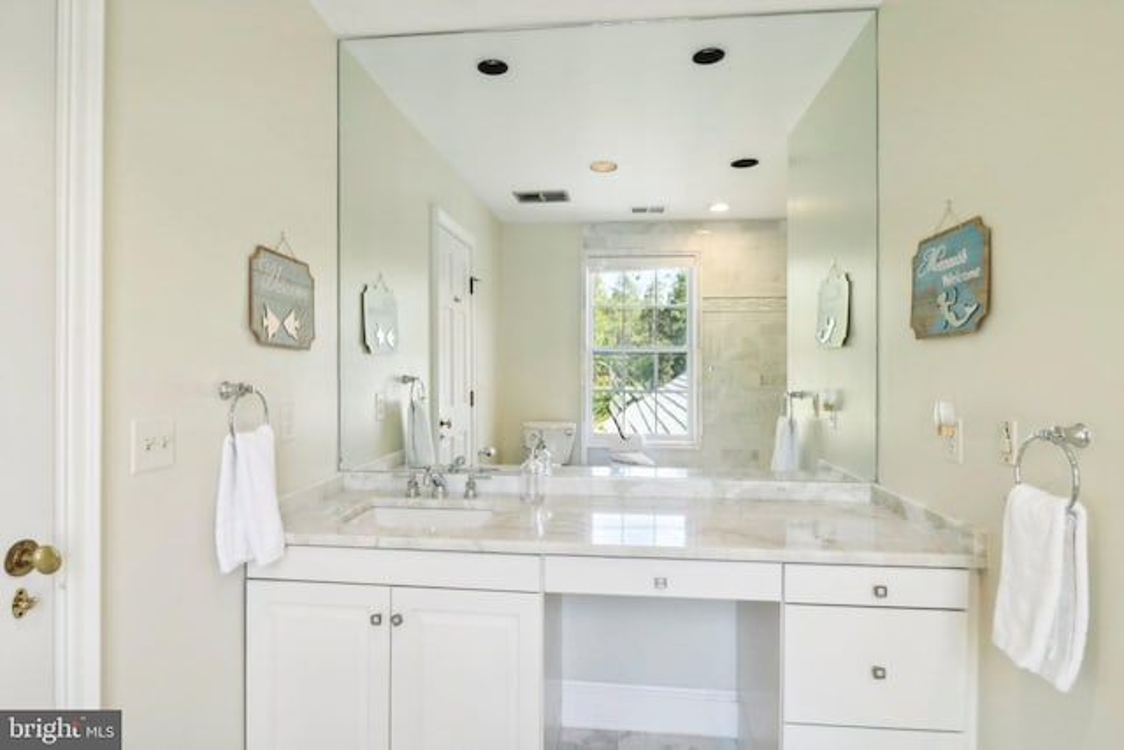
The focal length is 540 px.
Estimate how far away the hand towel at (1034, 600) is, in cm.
96.4
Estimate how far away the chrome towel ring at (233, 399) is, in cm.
143.5
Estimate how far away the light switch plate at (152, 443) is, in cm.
120.7
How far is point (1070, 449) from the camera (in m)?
0.957
